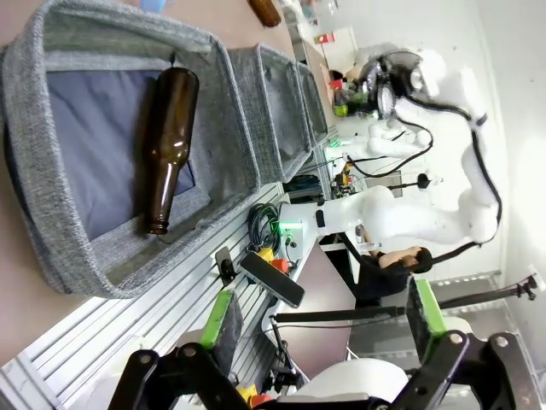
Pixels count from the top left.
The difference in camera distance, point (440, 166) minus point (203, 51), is 111.0 in.
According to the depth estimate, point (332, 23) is 124.9 in from the camera.
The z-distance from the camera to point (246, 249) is 32.8 in.
